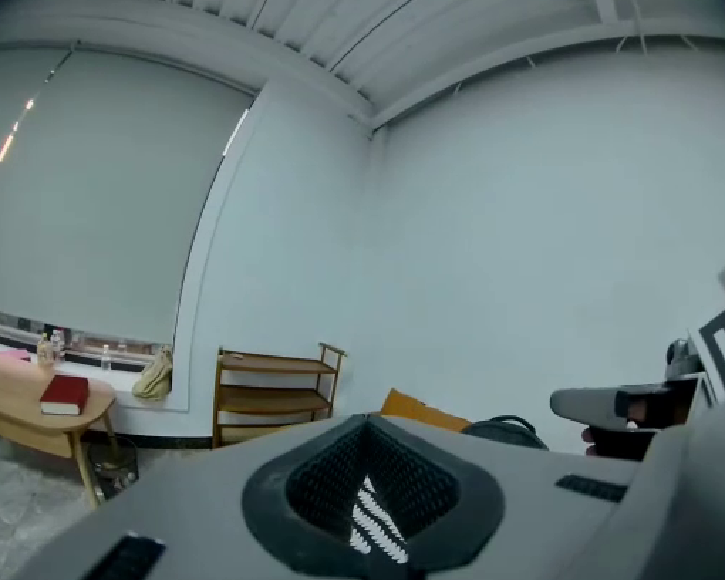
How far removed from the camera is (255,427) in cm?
116.7

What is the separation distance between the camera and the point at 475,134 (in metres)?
1.079

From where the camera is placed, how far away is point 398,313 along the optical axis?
1238mm

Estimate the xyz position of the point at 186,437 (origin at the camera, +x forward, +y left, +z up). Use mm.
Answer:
(947, 1115, -908)

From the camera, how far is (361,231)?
5.593ft

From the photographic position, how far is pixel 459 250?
1.031 meters

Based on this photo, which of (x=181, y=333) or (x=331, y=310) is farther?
(x=331, y=310)

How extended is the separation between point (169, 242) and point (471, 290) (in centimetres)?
174.8

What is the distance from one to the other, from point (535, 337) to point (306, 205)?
1524 millimetres

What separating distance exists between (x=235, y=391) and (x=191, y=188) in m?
1.338

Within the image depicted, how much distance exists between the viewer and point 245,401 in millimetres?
1014

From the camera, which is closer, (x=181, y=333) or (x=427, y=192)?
(x=181, y=333)

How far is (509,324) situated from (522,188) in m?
0.646

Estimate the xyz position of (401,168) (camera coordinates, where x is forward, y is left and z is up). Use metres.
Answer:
(1.527, -0.295, 0.932)

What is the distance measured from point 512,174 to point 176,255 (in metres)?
1.952

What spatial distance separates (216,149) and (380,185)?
1.261 m

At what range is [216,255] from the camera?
112.2cm

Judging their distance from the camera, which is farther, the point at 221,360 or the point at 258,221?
the point at 258,221

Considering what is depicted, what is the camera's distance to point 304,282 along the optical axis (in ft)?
4.806

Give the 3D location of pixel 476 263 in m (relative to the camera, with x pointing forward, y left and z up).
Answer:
(0.949, -0.540, 0.130)

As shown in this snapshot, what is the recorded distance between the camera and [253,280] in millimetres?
1259
